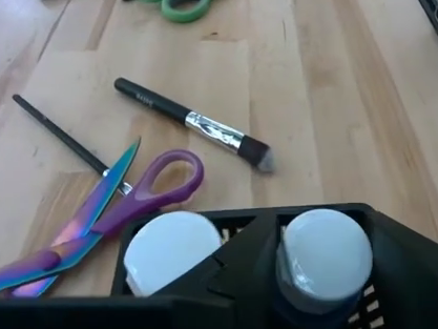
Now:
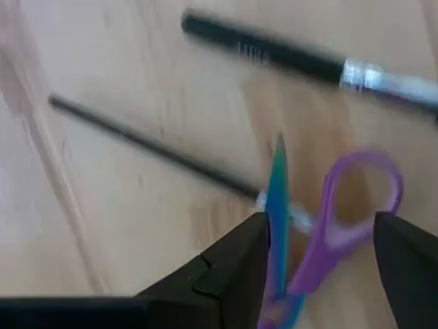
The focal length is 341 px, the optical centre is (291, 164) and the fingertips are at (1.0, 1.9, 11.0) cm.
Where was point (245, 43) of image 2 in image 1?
[141, 94]
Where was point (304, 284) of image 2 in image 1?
[104, 225]
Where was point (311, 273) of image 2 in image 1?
[114, 218]
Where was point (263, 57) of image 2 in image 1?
[149, 103]
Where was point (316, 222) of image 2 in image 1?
[135, 186]
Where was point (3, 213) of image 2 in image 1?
out of view
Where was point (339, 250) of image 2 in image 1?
[141, 202]
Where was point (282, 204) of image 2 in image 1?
[118, 173]
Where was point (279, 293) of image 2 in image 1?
[84, 232]
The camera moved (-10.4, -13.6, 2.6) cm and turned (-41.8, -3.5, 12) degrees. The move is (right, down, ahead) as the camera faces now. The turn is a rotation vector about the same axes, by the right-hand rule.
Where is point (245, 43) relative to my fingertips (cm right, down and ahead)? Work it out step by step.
Same point in image 1: (141, 94)
Lens distortion: small
With the camera's turn undone = (141, 94) rotated by (41.8, 3.5, -12) degrees = (40, -216)
Shift in y = -216 - 43 = -259 px
Pixels from centre = -216 - 164 = -380 px
Depth = (focal length * move down - pixels from centre * move ahead) / shift = (341 * (-13.6) - (-380) * 2.6) / (-259) = (-4637.6 - (-988)) / (-259) = -3649.6 / (-259) = 14.1 cm
Right of the camera = (x - centre x) * depth / focal length = (245 - 291) * 14.1 / 341 = -1.9 cm
Down from the camera = (y - centre y) * depth / focal length = (43 - 164) * 14.1 / 341 = -5.0 cm
Offset = (right, down, depth) - fingertips = (-1.9, -5.0, 14.1) - (1.0, 1.9, 11.0) = (-2.9, -6.9, 3.1) cm
If I closed now, would that point be between the fingertips? no
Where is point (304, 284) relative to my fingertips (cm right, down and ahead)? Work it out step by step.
Same point in image 1: (104, 225)
Lens distortion: small
With the camera's turn undone = (104, 225) rotated by (41.8, 3.5, -12) degrees = (102, 1)
Shift in y = 1 - 284 = -283 px
Pixels from centre = 1 - 164 = -163 px
Depth = (focal length * move down - pixels from centre * move ahead) / shift = (341 * (-13.6) - (-163) * 2.6) / (-283) = (-4637.6 - (-423.8)) / (-283) = -4213.8 / (-283) = 14.9 cm
Right of the camera = (x - centre x) * depth / focal length = (304 - 291) * 14.9 / 341 = 0.6 cm
Down from the camera = (y - centre y) * depth / focal length = (284 - 164) * 14.9 / 341 = 5.2 cm
Offset = (right, down, depth) - fingertips = (0.6, 5.2, 14.9) - (1.0, 1.9, 11.0) = (-0.4, 3.3, 3.9) cm
If I closed now, would that point be between the fingertips? no
